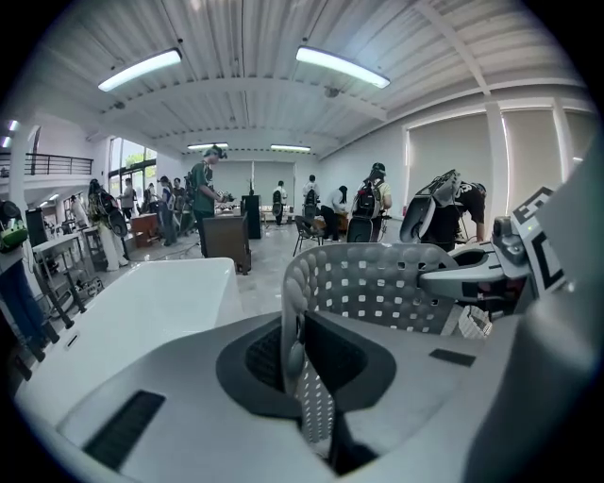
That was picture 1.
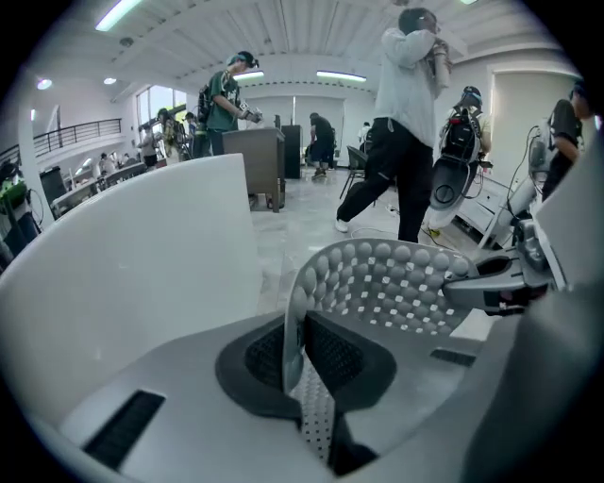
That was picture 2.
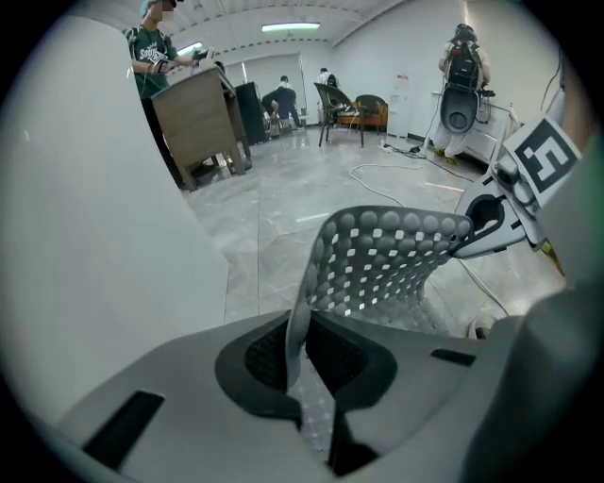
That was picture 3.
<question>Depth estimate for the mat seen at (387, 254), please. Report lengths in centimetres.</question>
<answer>15cm</answer>
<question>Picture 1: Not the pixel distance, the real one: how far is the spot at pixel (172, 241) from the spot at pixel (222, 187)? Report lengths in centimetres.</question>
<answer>243cm</answer>
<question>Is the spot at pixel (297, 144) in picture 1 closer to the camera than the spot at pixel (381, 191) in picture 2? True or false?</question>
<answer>false</answer>
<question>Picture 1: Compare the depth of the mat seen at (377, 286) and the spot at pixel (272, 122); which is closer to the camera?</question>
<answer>the mat seen at (377, 286)</answer>
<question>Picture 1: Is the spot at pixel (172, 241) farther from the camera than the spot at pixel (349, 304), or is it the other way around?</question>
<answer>the spot at pixel (172, 241)</answer>
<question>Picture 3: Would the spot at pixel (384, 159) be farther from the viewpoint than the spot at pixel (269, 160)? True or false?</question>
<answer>false</answer>
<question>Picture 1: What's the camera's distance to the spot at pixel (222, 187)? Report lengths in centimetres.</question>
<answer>436cm</answer>
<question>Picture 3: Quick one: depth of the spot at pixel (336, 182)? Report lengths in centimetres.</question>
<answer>66cm</answer>
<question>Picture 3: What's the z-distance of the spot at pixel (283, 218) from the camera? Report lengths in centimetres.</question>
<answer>50cm</answer>
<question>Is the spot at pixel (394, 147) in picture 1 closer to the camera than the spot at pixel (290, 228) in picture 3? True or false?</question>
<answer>false</answer>
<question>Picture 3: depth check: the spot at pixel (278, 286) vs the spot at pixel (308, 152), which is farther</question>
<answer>the spot at pixel (308, 152)</answer>
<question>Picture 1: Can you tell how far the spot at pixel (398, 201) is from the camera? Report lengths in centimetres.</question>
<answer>261cm</answer>
